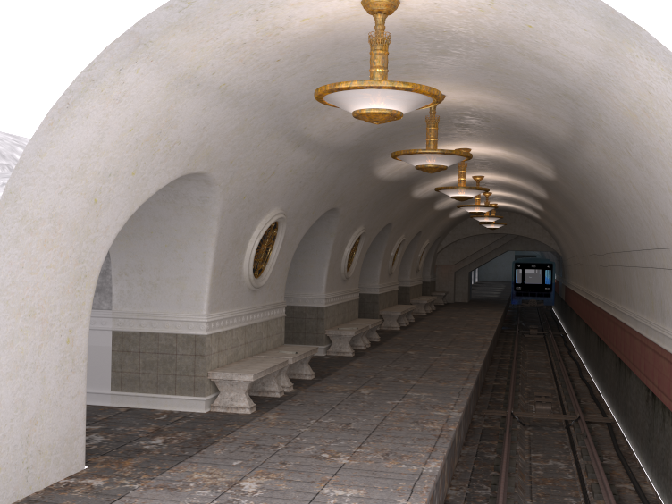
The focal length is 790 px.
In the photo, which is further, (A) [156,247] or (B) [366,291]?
(B) [366,291]

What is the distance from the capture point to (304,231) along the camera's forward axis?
522 inches

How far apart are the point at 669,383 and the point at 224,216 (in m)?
5.67

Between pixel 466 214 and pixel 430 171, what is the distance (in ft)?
71.5

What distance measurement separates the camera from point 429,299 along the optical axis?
2797 centimetres

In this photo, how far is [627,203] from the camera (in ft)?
32.2

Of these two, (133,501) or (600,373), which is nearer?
(133,501)

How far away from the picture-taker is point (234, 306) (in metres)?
10.9

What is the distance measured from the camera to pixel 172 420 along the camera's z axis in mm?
9432

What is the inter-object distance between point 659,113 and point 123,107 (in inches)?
161

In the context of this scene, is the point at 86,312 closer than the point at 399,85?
No

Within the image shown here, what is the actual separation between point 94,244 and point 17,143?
6502 millimetres

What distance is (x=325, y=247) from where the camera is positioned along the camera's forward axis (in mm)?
15632

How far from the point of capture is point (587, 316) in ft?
69.9

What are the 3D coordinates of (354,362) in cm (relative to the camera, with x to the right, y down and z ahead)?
(35, 208, 1487)

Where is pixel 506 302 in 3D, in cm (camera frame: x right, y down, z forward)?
(789, 234, 3646)

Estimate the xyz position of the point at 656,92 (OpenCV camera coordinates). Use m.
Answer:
(2.24, -1.12, 5.52)

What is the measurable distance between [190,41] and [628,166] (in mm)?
4764

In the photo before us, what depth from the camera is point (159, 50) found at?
5.95m

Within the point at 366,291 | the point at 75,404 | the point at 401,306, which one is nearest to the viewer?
the point at 75,404

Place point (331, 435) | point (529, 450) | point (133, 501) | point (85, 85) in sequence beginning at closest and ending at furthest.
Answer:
point (85, 85)
point (133, 501)
point (331, 435)
point (529, 450)

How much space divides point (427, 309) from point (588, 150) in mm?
19413

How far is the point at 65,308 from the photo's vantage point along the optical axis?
689 cm
